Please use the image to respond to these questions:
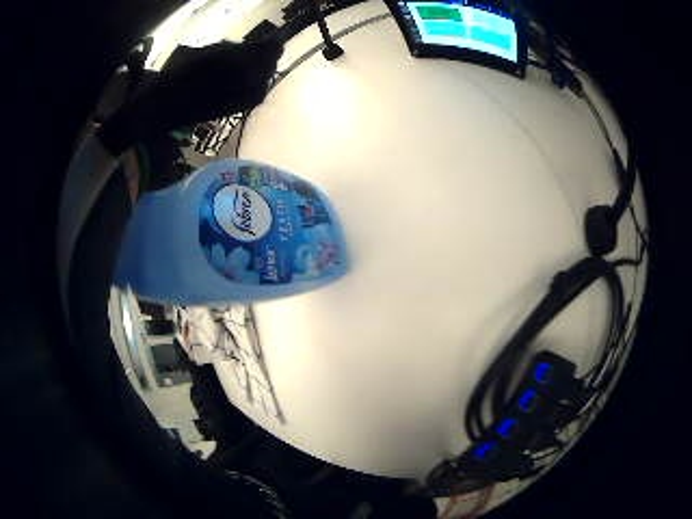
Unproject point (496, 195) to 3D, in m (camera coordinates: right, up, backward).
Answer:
(0.089, 0.033, -0.075)

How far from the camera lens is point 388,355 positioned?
0.359ft

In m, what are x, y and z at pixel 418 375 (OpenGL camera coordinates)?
(0.050, -0.093, -0.096)

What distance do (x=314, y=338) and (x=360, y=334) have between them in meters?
0.06

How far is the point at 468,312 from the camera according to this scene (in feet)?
0.27

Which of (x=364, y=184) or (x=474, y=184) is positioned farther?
(x=364, y=184)

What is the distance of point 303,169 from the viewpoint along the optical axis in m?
0.16

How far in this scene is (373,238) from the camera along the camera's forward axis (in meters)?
0.12

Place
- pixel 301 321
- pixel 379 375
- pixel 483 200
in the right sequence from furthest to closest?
pixel 301 321, pixel 379 375, pixel 483 200

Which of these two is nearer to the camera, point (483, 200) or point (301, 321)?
point (483, 200)

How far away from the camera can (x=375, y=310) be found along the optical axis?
11.7 cm

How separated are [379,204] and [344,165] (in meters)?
0.05

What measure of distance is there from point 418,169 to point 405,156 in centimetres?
1.5

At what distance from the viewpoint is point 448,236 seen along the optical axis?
0.09 metres

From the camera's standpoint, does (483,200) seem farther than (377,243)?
No

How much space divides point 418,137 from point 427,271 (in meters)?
0.10

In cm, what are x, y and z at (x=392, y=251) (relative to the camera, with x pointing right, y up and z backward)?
(2.9, -0.1, -11.2)

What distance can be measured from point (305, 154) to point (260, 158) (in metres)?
0.12

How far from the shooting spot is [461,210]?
0.09 meters

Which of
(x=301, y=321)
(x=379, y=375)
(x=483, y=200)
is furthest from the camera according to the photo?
(x=301, y=321)

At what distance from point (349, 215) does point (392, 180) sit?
1.70 inches

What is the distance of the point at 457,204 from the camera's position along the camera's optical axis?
90 millimetres

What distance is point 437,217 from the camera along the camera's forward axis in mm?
96
